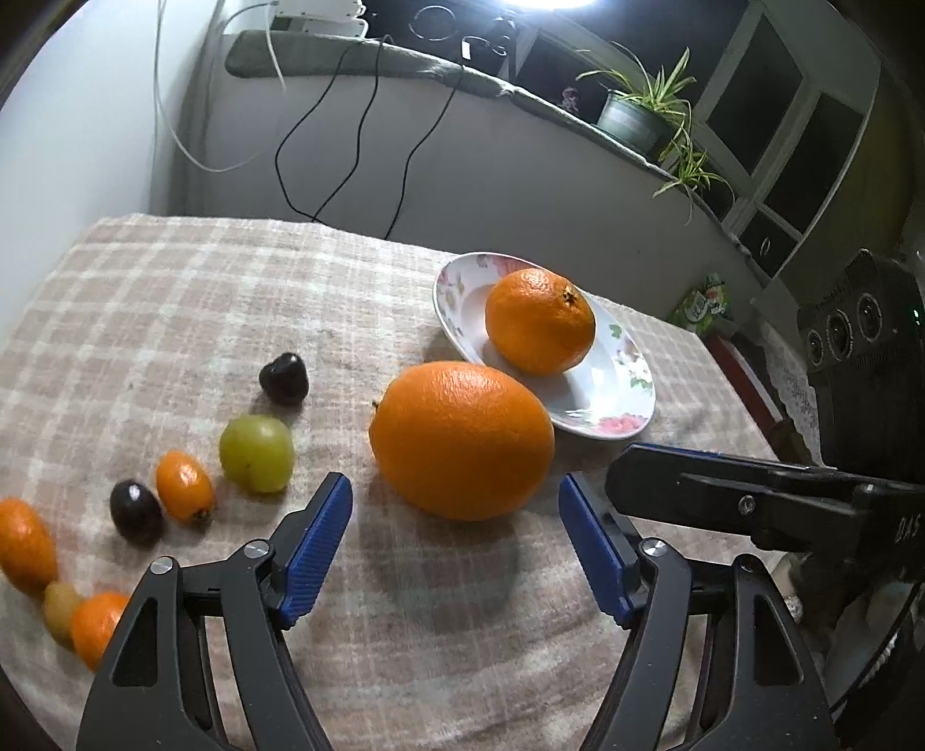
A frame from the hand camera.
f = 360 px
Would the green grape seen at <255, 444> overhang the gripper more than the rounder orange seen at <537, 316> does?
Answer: no
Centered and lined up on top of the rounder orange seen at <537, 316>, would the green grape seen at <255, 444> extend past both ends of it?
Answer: no
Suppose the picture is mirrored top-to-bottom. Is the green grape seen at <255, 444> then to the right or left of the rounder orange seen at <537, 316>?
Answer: left
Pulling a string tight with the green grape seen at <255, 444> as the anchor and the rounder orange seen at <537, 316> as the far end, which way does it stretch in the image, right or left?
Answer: right
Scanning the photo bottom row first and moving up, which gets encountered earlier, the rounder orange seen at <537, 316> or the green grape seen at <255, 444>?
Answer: the green grape
